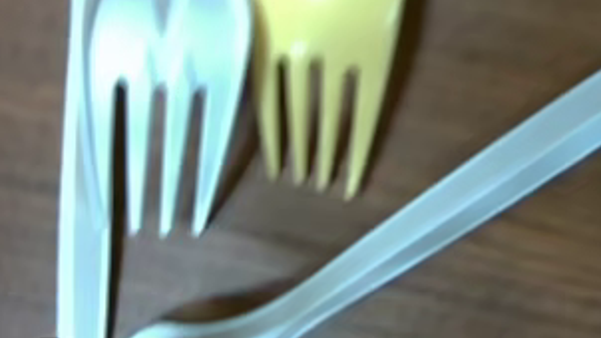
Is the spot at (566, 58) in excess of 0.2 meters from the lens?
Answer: no
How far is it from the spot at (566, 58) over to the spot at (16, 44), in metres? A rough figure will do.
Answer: 0.11
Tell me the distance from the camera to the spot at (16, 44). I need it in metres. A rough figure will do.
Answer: 0.14
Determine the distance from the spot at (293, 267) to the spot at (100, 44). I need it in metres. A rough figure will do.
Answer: 0.05
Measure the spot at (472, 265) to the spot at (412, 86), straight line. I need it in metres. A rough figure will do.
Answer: 0.04
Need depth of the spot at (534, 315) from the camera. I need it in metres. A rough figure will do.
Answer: 0.12
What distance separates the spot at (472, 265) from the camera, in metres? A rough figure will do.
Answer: 0.12
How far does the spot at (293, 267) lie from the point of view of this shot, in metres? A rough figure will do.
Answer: 0.13
